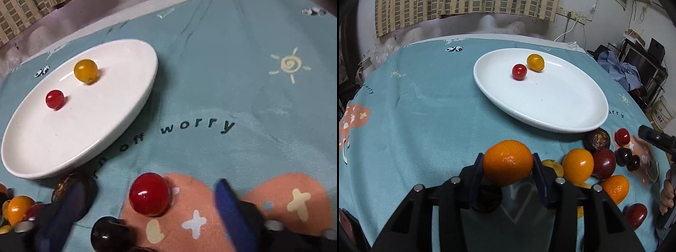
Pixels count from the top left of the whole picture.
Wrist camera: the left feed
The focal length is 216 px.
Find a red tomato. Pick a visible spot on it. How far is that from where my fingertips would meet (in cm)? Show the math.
Where the fingertips would meet: pixel (151, 186), depth ~ 12.9 cm
Red tomato: pixel (149, 194), depth ~ 14.3 cm
Ahead = object depth - fingertip depth = 14.3 - 12.9 = 1.4 cm
Right of the fingertips ~ -0.1 cm
Down from the fingertips ~ 1.0 cm
Total distance = sqrt(ahead**2 + right**2 + down**2) = sqrt(1.4**2 + (-0.1)**2 + 1.0**2) = 1.7 cm
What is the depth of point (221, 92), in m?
0.197
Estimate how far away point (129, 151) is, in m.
0.204
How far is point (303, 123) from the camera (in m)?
0.132
